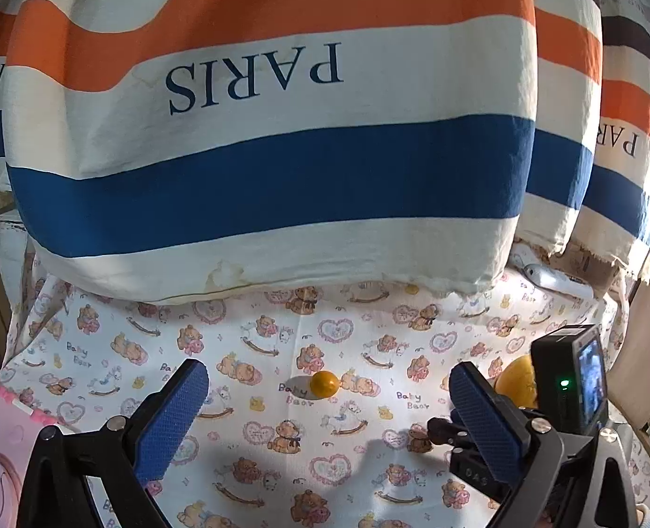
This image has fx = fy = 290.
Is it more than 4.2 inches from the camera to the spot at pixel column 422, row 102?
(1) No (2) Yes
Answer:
(2)
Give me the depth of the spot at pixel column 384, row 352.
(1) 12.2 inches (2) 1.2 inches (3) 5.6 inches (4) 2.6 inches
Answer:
(1)
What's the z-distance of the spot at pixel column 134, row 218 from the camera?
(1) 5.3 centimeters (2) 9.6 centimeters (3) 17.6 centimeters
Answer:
(3)
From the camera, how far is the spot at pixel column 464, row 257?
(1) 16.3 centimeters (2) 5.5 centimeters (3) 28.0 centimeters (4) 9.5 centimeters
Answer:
(1)
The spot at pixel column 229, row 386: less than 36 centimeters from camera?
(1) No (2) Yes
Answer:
(2)
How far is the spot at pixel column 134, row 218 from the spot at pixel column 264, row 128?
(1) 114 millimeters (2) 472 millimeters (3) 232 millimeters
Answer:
(1)
